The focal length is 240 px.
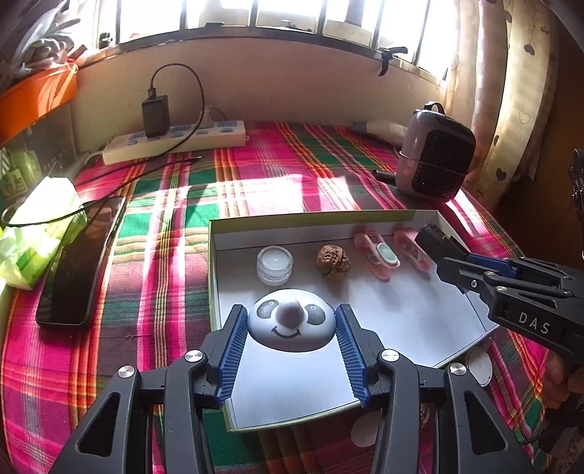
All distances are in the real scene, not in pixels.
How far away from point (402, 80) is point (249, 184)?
50.5 cm

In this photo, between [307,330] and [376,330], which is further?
[376,330]

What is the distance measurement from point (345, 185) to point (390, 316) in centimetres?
19.1

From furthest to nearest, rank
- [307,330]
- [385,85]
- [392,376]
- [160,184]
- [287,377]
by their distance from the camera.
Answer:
[385,85], [160,184], [287,377], [307,330], [392,376]

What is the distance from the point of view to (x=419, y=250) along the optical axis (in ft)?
0.663

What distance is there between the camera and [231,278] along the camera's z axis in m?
0.177

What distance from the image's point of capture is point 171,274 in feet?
0.574

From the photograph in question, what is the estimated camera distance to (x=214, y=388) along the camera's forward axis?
6.3cm

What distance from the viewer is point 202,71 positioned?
1.154ft

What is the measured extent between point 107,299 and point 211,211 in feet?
0.443

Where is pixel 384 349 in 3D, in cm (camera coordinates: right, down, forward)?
(3.5, 4.2, 7.7)

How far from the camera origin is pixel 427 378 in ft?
0.207

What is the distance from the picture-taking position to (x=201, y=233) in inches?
8.24

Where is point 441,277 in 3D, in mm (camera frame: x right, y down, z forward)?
(116, 30, 154)

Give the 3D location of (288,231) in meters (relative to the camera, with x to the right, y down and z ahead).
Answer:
(-0.003, -0.005, 0.200)

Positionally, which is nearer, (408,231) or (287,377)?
(287,377)

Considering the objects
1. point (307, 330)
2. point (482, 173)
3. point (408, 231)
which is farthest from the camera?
point (482, 173)

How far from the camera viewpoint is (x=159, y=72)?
32.0 centimetres

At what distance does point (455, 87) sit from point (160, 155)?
0.642m

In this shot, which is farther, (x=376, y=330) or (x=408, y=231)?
(x=408, y=231)

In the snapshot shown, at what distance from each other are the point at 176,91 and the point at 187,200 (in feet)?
0.963

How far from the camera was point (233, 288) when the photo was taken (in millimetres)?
171

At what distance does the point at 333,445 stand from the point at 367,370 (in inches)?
3.40
